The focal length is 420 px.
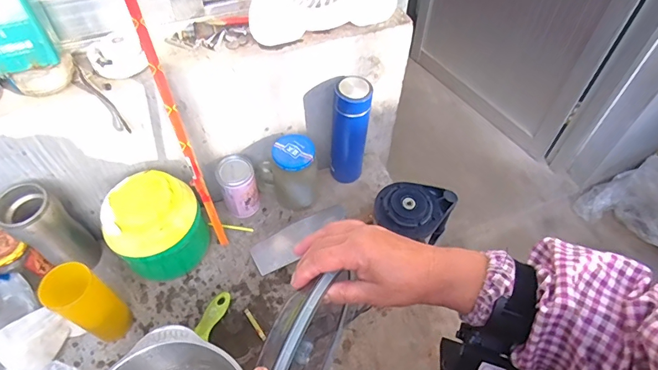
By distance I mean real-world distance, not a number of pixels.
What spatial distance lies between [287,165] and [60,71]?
13.95 inches

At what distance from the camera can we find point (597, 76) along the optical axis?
147.7cm

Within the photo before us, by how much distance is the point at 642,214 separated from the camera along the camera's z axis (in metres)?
1.59

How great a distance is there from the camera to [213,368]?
0.62 metres

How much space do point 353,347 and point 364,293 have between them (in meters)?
0.36

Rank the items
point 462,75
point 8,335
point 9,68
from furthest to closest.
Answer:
point 462,75 > point 8,335 > point 9,68

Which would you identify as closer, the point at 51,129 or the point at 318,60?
the point at 51,129

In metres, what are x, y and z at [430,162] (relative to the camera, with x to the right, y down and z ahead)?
(0.440, -0.100, 1.835)

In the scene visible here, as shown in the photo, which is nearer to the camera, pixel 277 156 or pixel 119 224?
pixel 119 224

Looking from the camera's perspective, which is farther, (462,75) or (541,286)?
(462,75)

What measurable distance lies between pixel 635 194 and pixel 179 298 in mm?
1680

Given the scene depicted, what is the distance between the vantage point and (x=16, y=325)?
0.65 meters

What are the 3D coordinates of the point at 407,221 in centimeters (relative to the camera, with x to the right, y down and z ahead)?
(12.1, 5.6, 65.4)

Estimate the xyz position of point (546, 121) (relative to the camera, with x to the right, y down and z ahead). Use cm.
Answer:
(86.8, -25.5, 168.2)

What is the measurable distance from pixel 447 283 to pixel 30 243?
0.63m

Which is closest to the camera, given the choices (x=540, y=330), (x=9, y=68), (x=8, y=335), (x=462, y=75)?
(x=540, y=330)

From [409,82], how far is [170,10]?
5.188 feet

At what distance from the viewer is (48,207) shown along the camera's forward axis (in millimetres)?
636

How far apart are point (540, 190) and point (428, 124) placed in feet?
1.73

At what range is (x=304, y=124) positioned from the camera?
30.98 inches

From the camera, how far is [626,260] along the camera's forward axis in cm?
34.8

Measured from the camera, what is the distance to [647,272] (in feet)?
1.11

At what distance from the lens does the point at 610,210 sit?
160.7cm
